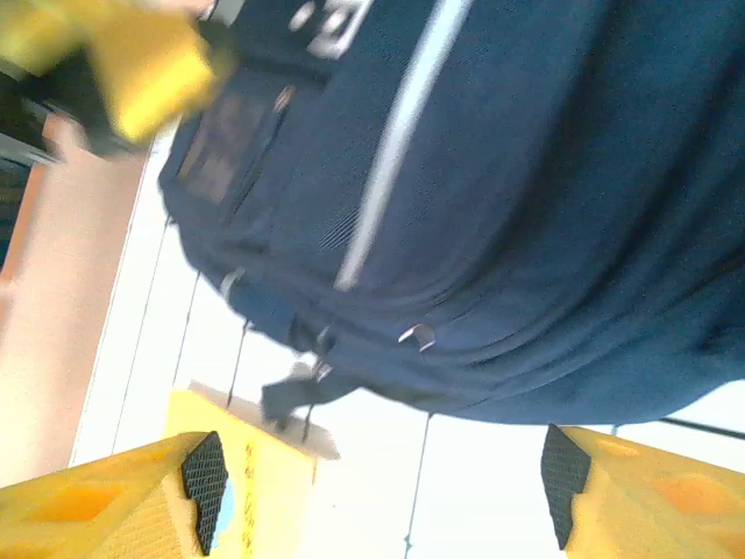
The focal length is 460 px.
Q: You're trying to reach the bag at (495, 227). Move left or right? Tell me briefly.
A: Right, that's it.
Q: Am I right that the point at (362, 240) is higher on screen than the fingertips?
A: Yes.
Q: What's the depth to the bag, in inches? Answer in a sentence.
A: The depth is 6.9 in.
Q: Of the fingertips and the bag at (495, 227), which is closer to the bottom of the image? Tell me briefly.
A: The fingertips are nearer the bottom of the image than the bag at (495, 227).
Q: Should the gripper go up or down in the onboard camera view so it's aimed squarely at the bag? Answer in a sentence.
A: It's up.
